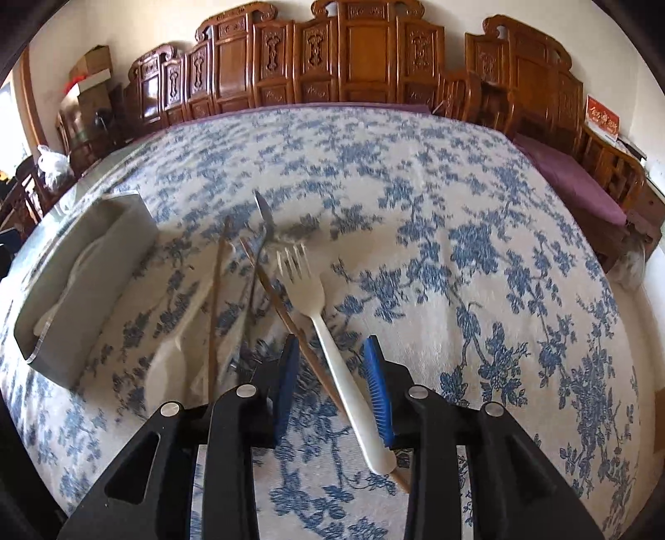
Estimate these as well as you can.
Find the distance between the floral cloth at (478, 233) and the camera.
roughly 21.0 centimeters
I need to know: is the spot at pixel (149, 131) nearer the camera than the spot at pixel (257, 460) is? (yes/no)
no
How far back from the lens is the spot at pixel (441, 120)?
roughly 45.4 centimeters
Which one is closer to the lens, the spot at pixel (415, 328) or the spot at pixel (419, 92), in this image?
the spot at pixel (415, 328)
